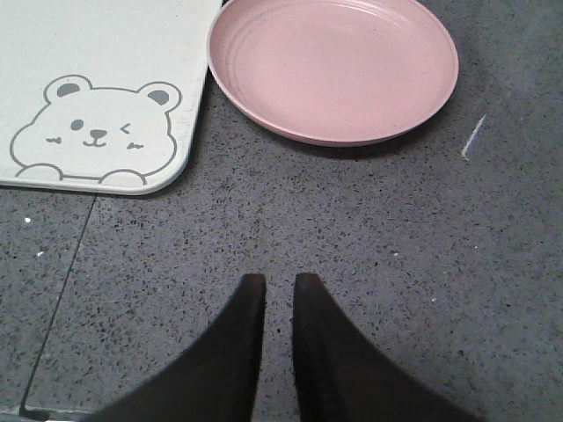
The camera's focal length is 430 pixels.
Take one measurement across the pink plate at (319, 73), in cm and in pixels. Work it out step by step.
Actual span ≈ 18.5 cm
Edge pixels: (213, 73), (456, 73)
Span in the image = 456 - 213 = 243 px
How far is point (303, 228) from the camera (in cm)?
29.0
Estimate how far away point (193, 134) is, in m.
0.314
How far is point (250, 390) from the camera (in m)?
0.080
